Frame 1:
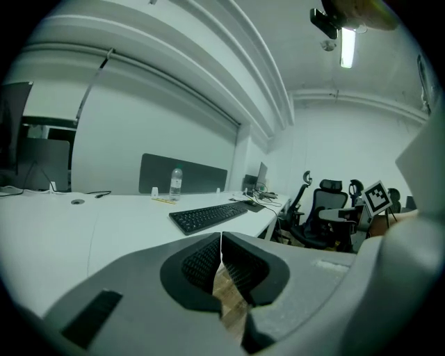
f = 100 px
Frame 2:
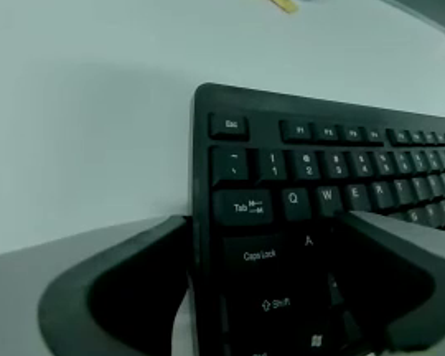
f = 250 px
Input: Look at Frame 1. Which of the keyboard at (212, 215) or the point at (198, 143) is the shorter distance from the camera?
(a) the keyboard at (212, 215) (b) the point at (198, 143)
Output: a
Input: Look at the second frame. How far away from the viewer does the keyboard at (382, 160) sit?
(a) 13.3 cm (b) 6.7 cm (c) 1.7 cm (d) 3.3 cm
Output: a
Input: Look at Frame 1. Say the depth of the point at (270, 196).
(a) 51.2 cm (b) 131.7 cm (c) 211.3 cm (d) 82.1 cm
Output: b
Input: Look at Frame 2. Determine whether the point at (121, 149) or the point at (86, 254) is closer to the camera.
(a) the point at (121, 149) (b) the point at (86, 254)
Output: b
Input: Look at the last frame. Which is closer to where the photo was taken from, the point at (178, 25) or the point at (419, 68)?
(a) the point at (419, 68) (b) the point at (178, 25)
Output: b
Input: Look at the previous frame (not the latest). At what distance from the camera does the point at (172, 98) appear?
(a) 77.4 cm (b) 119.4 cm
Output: a
